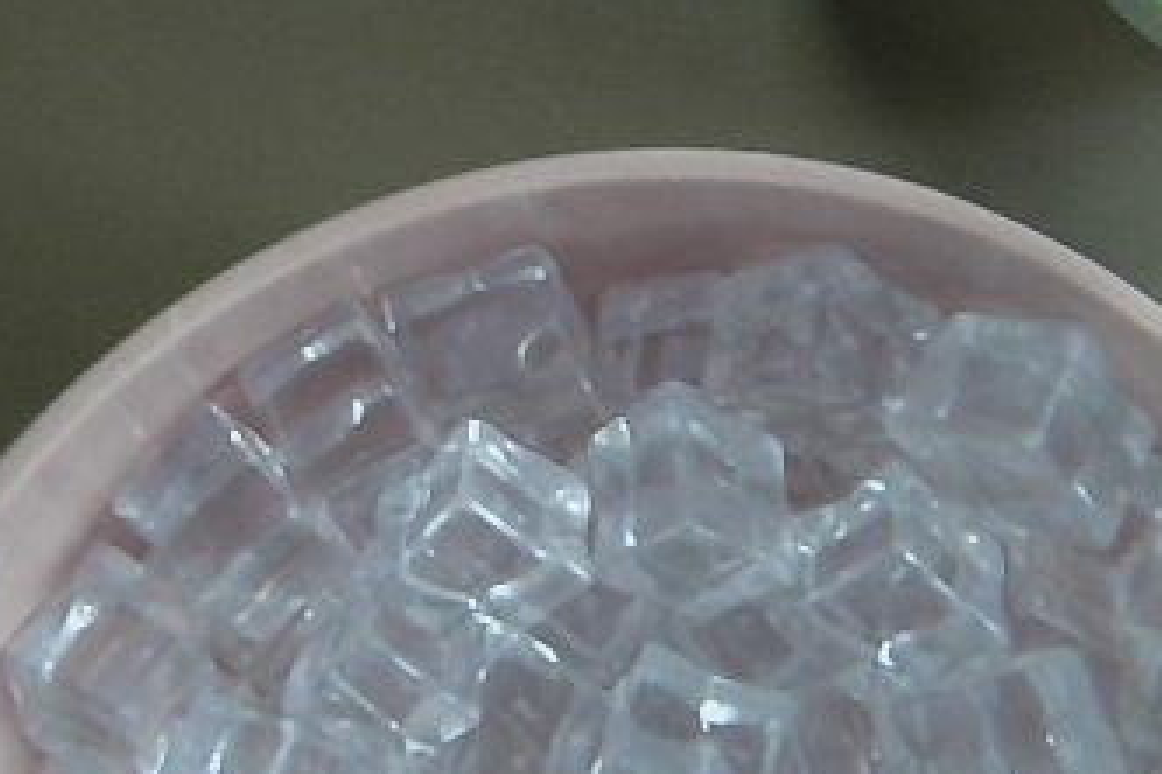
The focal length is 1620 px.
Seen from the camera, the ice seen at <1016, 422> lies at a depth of 20 cm.
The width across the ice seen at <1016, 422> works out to 3 cm.
